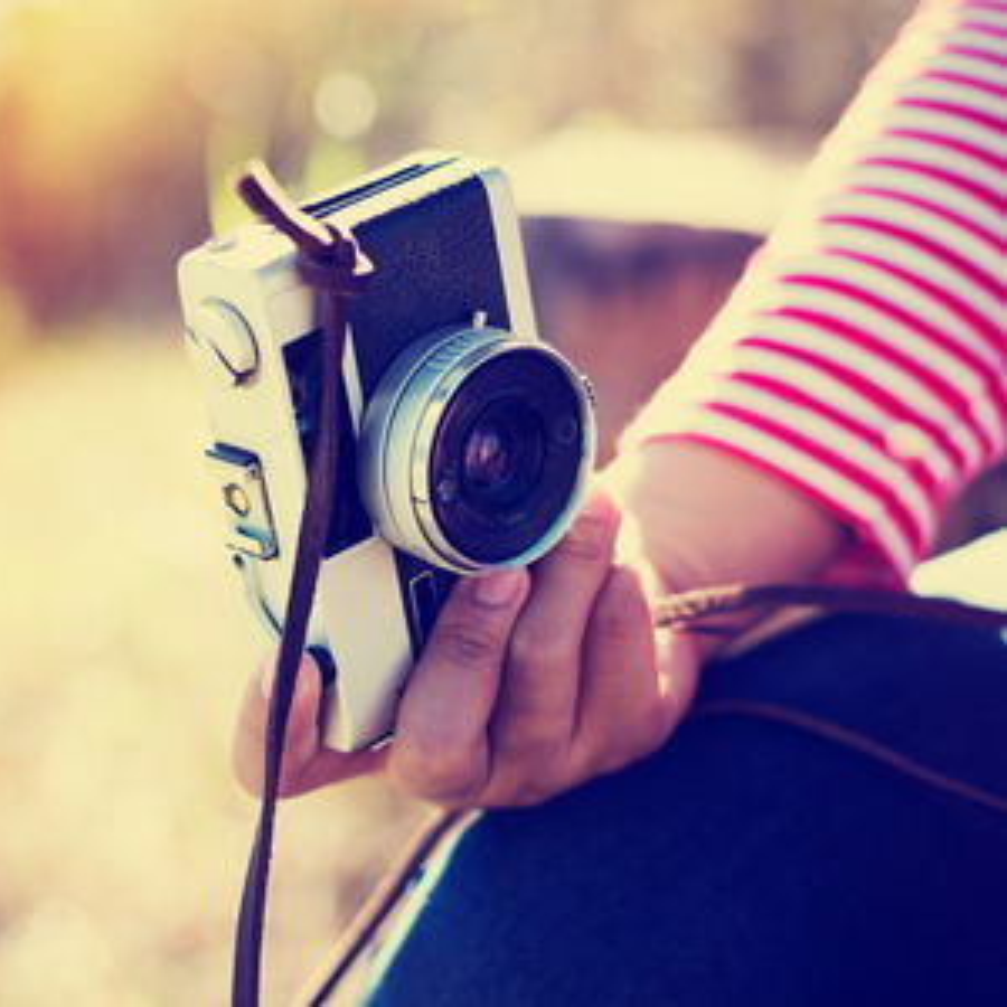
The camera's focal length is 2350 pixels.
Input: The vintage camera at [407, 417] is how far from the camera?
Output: 0.437 metres
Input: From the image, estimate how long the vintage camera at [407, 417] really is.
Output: 0.110 metres
